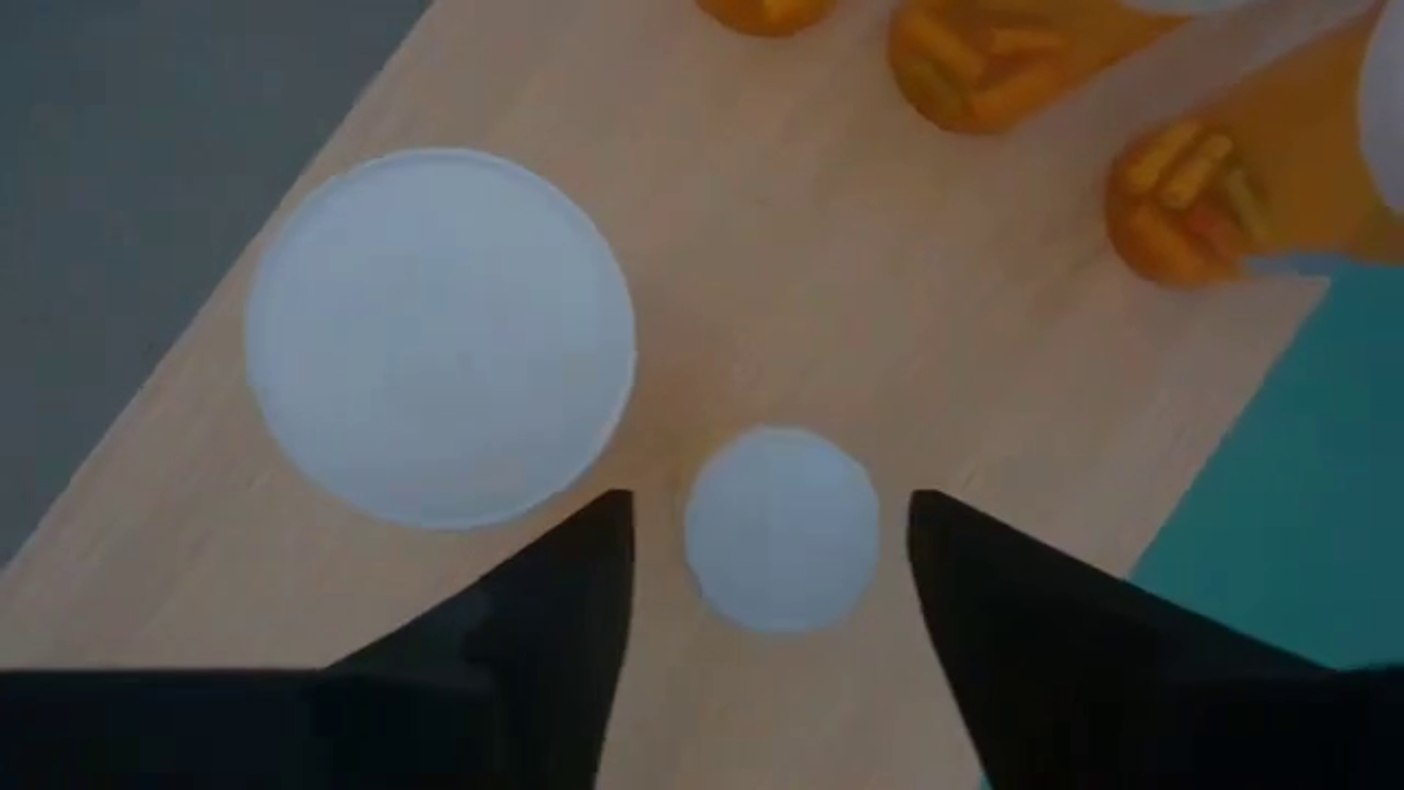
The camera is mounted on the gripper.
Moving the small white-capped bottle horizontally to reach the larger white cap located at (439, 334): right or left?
left
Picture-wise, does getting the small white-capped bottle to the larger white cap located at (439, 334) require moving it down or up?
up
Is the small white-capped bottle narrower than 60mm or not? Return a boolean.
true
